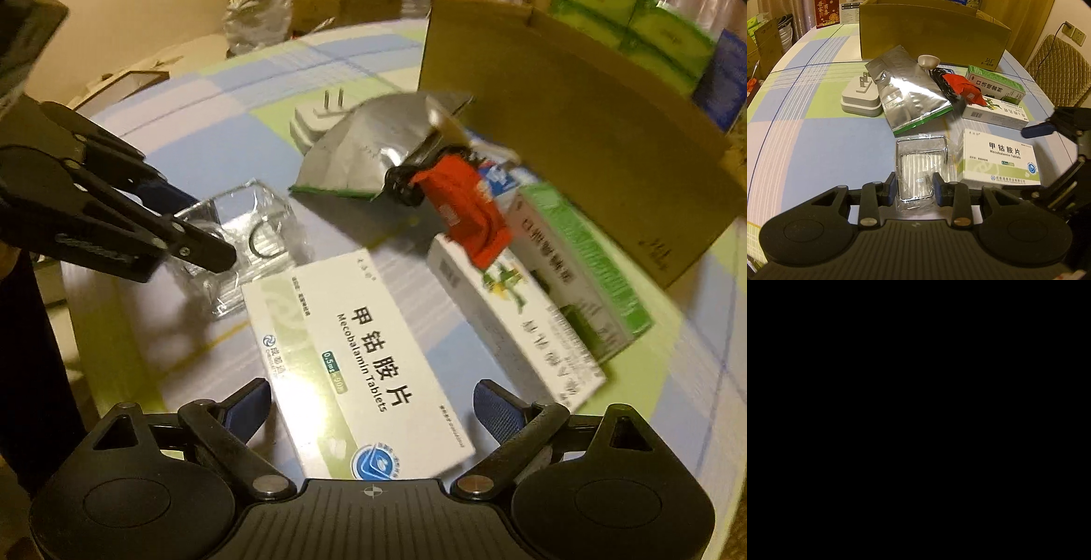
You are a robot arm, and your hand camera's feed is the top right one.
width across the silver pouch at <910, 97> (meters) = 0.08
